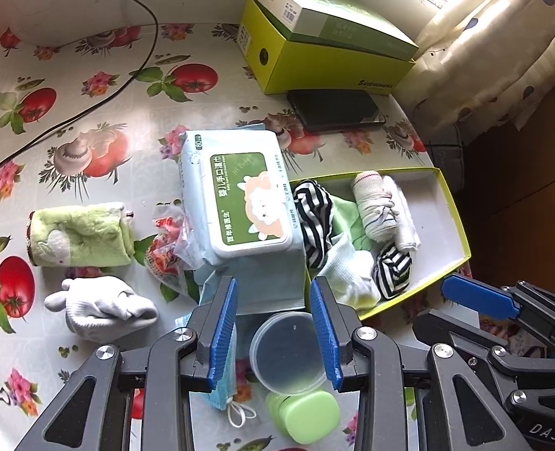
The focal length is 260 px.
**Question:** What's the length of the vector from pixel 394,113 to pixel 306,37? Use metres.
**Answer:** 0.253 metres

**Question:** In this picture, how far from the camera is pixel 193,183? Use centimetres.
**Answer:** 20.8 centimetres

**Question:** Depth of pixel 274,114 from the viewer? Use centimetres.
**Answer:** 33.2 centimetres

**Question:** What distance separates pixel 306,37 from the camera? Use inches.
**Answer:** 10.0 inches

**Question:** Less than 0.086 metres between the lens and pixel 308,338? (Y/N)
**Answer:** N

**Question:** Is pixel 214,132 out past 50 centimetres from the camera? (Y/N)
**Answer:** N

